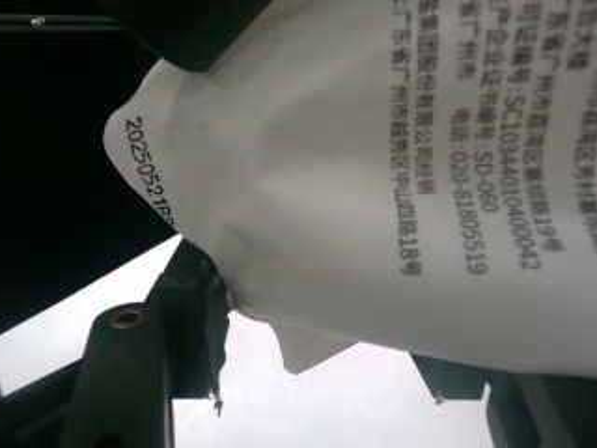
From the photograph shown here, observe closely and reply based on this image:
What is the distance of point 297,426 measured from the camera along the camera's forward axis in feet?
0.709

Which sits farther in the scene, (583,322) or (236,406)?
(236,406)

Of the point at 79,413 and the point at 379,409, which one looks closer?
the point at 79,413

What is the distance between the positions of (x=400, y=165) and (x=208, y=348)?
0.048 meters

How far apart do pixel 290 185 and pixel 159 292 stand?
0.106 feet

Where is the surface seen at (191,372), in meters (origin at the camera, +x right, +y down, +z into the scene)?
(-0.021, 0.029, 0.078)

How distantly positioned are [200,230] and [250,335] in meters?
0.224

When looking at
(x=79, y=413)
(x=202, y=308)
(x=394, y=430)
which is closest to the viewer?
(x=79, y=413)

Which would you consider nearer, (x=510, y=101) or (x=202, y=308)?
(x=510, y=101)

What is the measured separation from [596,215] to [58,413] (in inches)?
3.18

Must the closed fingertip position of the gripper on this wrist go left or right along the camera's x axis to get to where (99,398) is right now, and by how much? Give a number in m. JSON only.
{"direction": "left", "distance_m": 0.029}

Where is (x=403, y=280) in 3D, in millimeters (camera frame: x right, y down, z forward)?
(16, 9, 62)

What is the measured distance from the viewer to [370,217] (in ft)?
0.209

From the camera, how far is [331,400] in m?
0.230

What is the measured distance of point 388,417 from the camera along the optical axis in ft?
0.705

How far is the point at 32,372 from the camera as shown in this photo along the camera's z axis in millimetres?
283

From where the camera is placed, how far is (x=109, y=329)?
68 millimetres

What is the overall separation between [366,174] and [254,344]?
241 millimetres

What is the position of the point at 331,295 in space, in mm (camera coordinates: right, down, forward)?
(5, 12, 70)

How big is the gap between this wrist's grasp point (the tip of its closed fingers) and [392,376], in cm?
16.3

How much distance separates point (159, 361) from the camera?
0.060 m

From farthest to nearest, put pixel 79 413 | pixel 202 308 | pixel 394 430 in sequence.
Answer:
pixel 394 430 > pixel 202 308 > pixel 79 413

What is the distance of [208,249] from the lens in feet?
0.280

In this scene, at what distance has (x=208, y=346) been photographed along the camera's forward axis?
3.02 inches

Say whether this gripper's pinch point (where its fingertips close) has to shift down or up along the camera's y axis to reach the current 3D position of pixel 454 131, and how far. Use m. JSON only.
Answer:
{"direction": "up", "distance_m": 0.019}

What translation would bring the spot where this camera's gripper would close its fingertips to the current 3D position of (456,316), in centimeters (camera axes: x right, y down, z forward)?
(2.1, 0.7, -5.2)
